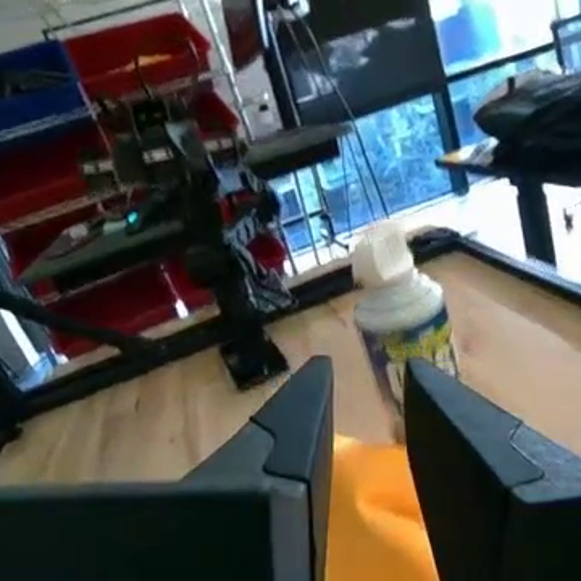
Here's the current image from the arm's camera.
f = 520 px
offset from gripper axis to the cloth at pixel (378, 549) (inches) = right by 0.7, down by 8.0
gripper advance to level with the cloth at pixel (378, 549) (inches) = 5.8
